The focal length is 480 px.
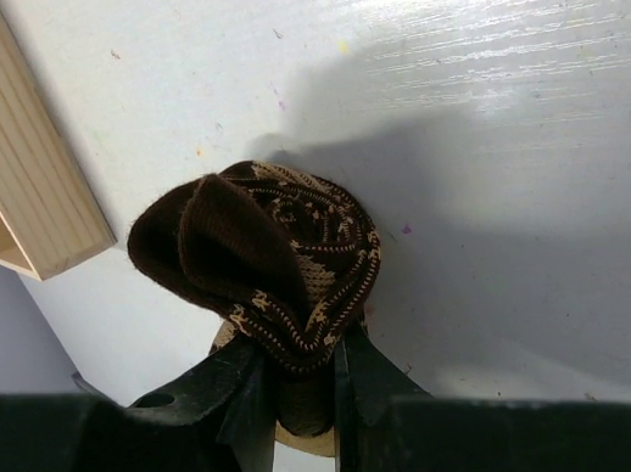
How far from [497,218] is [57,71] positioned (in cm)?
23.3

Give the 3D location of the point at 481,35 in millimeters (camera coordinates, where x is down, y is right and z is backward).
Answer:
(-42, 35, -102)

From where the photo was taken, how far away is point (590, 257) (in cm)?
10.8

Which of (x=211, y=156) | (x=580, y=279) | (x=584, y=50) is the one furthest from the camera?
(x=211, y=156)

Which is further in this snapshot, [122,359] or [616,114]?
[122,359]

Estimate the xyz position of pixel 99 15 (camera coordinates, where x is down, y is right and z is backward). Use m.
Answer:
(-0.089, -0.088, -0.197)

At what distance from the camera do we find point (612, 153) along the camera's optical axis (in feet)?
0.31

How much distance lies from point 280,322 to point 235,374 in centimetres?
2.0

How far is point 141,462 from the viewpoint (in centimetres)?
4.2

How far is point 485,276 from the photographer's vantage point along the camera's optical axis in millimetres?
130

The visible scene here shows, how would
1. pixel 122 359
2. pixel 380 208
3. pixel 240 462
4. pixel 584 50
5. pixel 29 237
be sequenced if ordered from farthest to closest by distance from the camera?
pixel 122 359 > pixel 29 237 > pixel 380 208 > pixel 584 50 > pixel 240 462

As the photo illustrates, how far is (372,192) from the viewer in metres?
0.14

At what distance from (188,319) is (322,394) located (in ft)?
0.65

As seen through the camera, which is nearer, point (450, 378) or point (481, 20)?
point (481, 20)

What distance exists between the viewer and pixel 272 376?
0.11m

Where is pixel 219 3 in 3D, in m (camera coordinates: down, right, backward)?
(-0.071, -0.029, -0.149)

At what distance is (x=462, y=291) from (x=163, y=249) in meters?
0.08

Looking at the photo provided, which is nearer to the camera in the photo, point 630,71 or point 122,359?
point 630,71

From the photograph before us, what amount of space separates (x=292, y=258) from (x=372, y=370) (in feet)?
0.11

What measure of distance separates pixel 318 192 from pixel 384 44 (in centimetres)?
4.6

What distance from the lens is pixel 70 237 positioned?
0.29 meters

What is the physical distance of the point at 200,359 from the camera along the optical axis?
314 mm

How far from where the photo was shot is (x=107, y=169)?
26.5 cm
